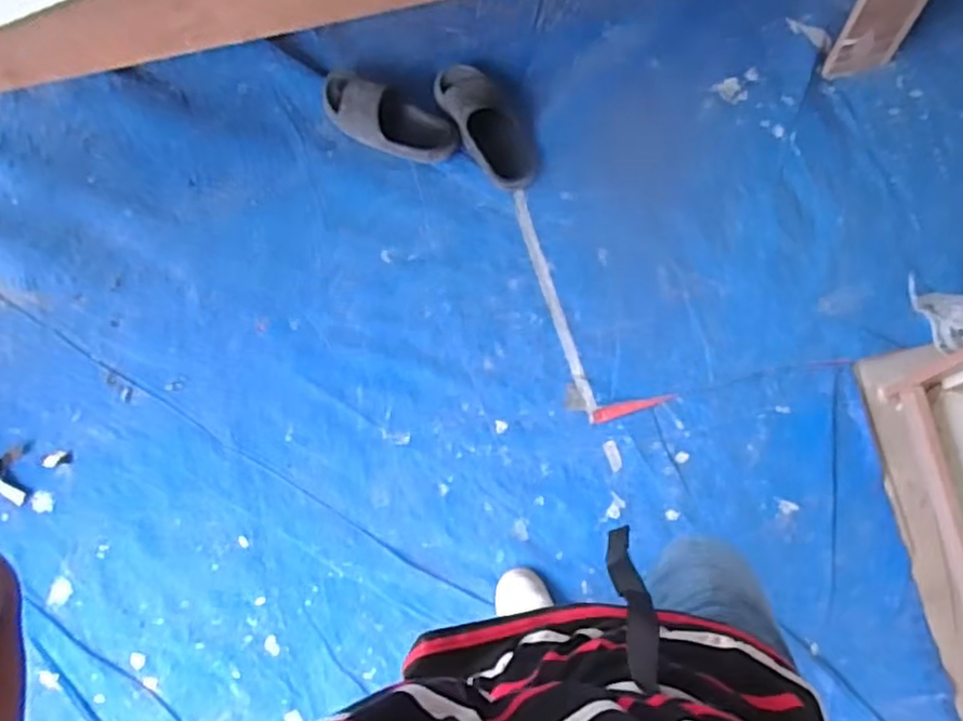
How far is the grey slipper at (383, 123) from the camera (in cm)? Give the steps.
Opposite edges: (323, 89), (458, 149)
True span parallel to the image plane ≈ 29.8 cm
Span in pixels = √((458 - 323)² + (149 - 89)²) = 148 px
Focal length ≈ 760 px
Distance from the camera = focal length × true span / span in pixels = 760 × 29.8 / 148 = 153.0 cm
